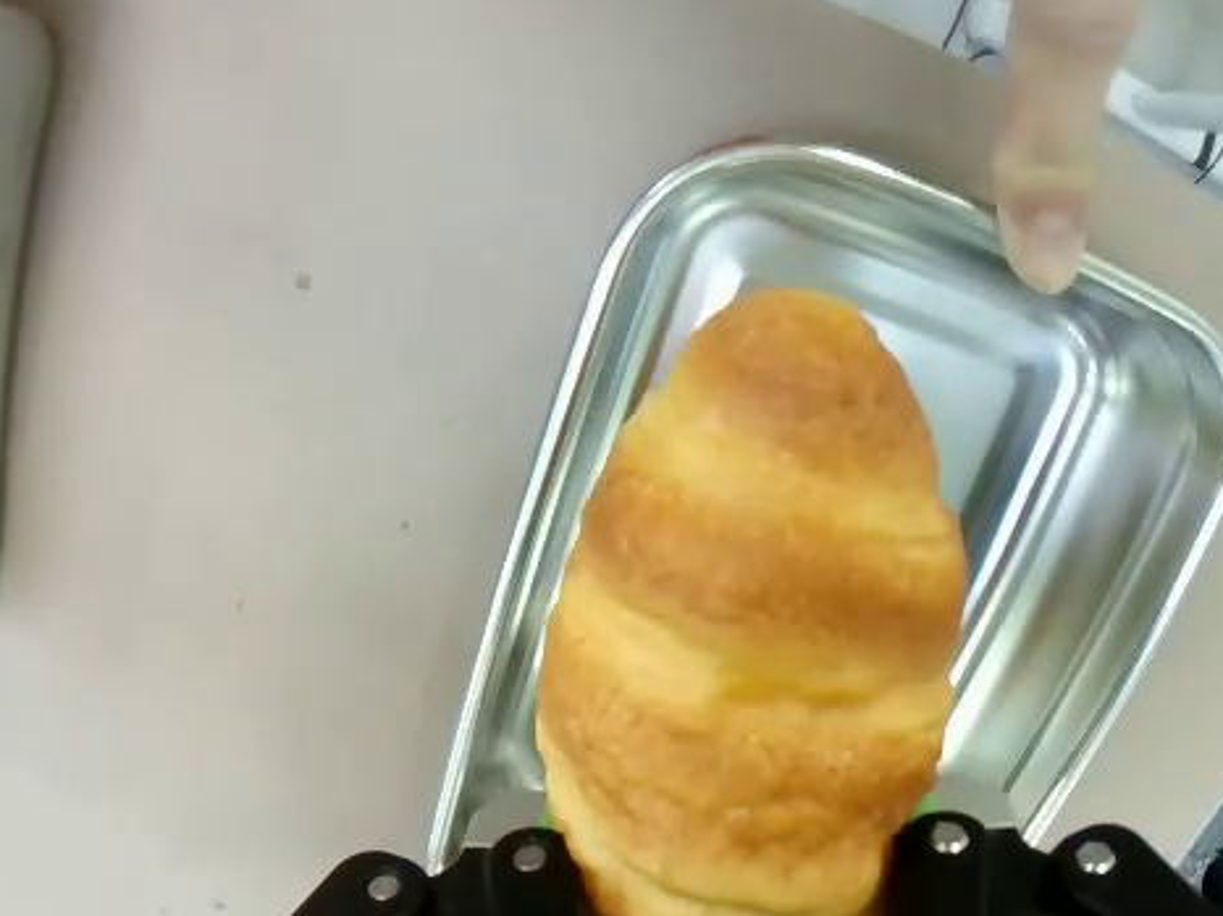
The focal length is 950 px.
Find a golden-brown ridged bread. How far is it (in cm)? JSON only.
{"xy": [757, 615], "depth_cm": 9.4}
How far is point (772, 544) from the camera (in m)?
0.094
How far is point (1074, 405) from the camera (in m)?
0.212
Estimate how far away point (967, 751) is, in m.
0.230
